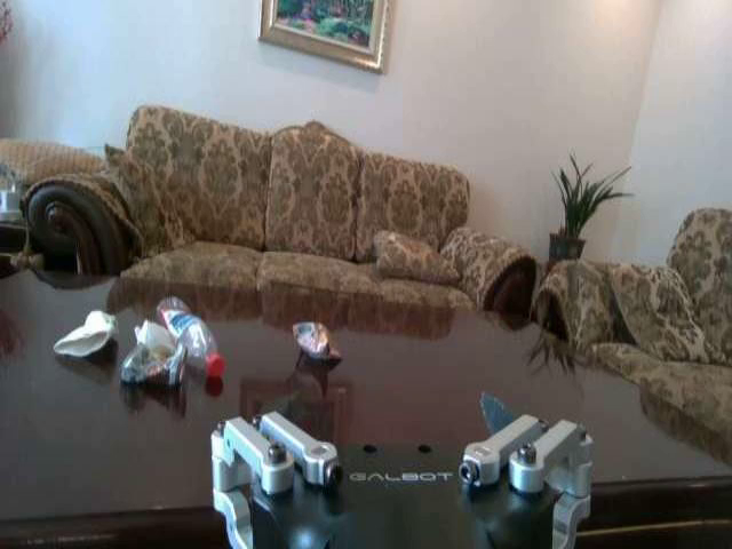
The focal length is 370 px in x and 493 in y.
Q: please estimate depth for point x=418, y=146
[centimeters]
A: It's roughly 246.4 cm from the lens.
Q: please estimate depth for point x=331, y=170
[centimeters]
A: It's roughly 208.8 cm from the lens.
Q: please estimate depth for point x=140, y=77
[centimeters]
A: It's roughly 204.6 cm from the lens.
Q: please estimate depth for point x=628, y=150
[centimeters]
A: It's roughly 275.4 cm from the lens.
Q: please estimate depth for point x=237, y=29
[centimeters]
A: It's roughly 213.1 cm from the lens.
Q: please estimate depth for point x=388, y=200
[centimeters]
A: It's roughly 215.6 cm from the lens.
